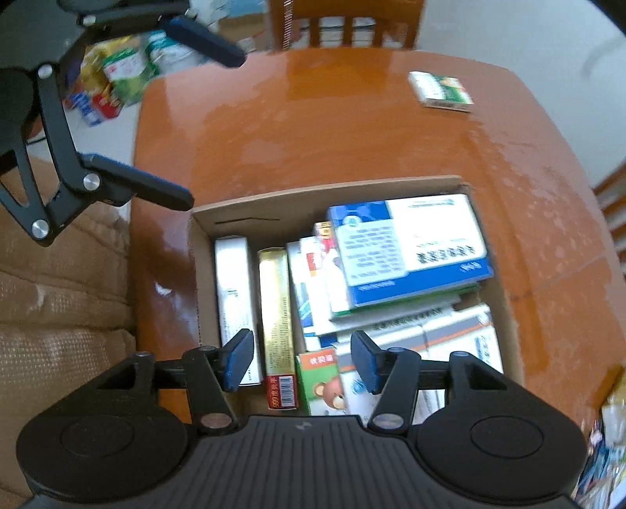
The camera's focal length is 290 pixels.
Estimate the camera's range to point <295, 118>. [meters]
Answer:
0.363 meters
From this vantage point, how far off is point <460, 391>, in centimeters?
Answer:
6.2 centimeters
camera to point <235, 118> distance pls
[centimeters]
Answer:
36.1 centimeters
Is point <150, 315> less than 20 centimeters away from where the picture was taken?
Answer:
nope
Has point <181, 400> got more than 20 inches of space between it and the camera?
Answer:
nope
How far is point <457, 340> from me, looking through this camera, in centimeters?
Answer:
20.0 centimeters
